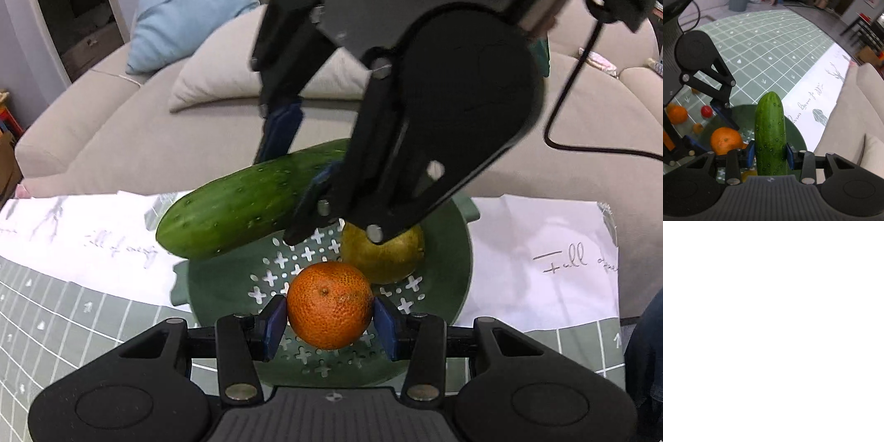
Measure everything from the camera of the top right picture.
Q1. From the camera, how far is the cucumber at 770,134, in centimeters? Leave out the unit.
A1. 12.5

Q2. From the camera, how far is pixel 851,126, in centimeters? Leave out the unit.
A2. 41.0

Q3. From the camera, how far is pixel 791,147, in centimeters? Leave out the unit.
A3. 12.1

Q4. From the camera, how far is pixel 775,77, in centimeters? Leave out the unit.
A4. 38.0

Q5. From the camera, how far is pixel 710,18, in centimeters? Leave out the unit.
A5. 104.8

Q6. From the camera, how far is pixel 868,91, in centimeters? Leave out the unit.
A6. 58.9

